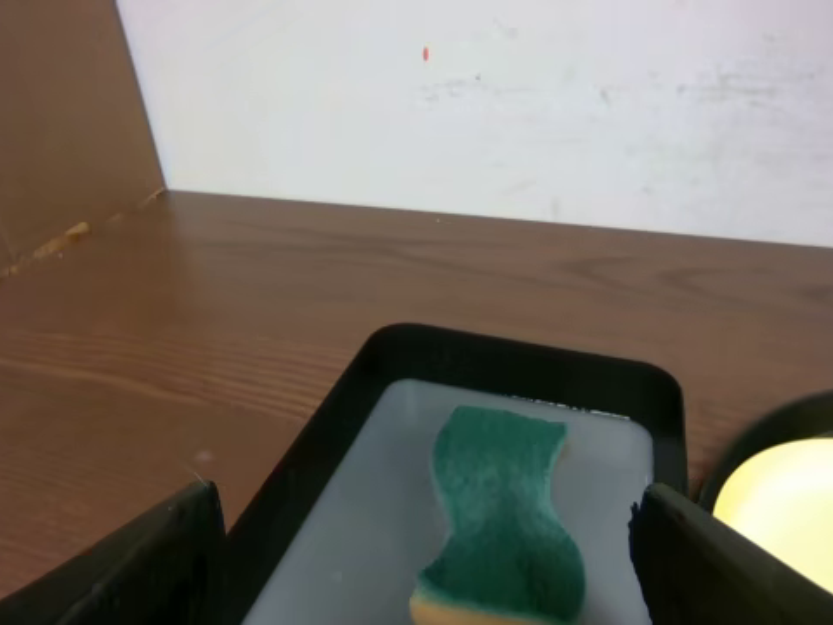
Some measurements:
in-plane offset from the tool axis to the sponge:
right 31 millimetres, then down 126 millimetres
the sponge forward separation from the jaw tips along the gripper's pointing direction:
87 millimetres
